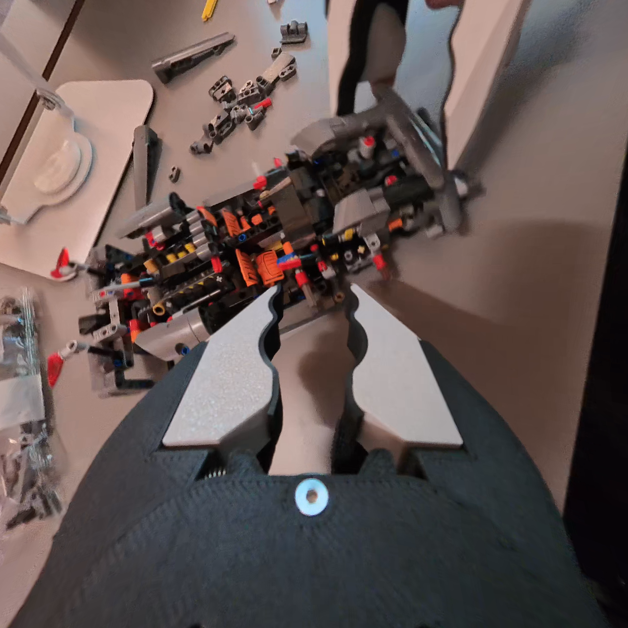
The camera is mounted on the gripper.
The actual distance between the long grey panel located at (192,56) and the long brick-built car chassis located at (258,237) is close to 0.239 m.
In the depth comparison of the white board located at (102,112) and point (566,316), the closer one is point (566,316).
Looking through the camera, the beige table located at (493,271) is about 0.160 m away.
The estimated depth of the tan axle located at (309,295) from the camera is 0.158 m.
